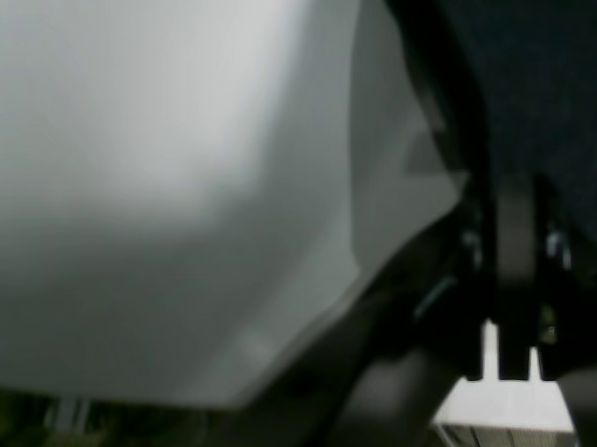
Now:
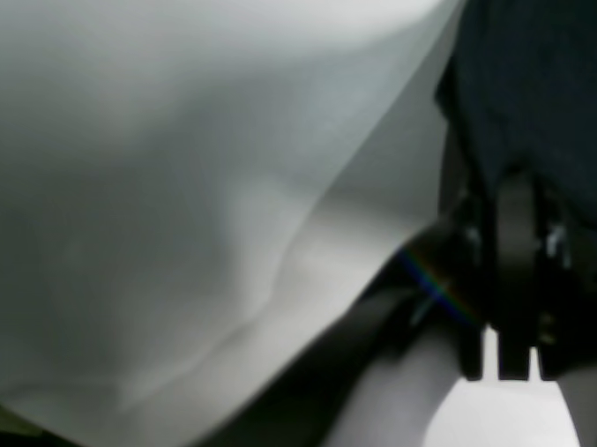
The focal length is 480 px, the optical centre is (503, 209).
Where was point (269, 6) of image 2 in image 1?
out of view
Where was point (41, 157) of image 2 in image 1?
out of view
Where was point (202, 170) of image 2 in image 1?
[52, 38]
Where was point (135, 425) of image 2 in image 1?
[90, 362]
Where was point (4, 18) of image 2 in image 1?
out of view
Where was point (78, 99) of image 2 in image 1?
out of view
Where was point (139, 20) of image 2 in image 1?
out of view
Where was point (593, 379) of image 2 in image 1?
on the gripper
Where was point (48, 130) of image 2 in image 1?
out of view
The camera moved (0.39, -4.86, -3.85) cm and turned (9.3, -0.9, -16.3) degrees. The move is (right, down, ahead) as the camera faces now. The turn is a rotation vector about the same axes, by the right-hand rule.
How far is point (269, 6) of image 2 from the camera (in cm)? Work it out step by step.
In image 1: out of view, so can't triangulate
Estimated depth ≈ 20.9 cm
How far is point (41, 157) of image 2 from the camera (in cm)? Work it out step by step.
In image 1: out of view, so can't triangulate
Estimated depth ≈ 18.5 cm
